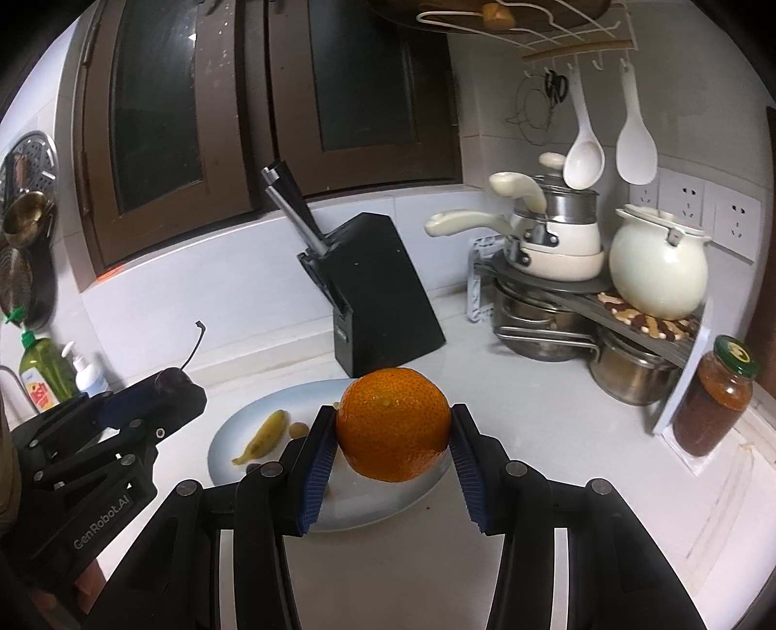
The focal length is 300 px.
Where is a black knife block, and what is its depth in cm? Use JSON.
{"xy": [386, 324], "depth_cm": 42.8}
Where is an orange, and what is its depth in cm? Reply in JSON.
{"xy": [394, 414], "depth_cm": 10.0}
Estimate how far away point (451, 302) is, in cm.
58.8
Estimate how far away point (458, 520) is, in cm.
24.9
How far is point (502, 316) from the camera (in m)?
0.467
